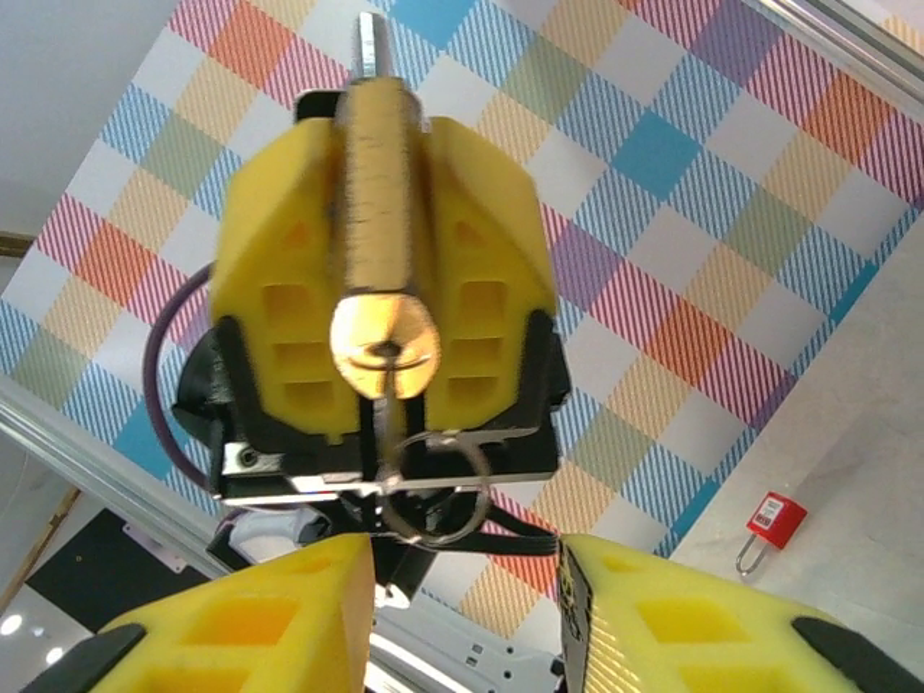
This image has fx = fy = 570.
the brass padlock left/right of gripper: Left
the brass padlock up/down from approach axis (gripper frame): Up 54 mm
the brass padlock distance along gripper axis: 11 mm
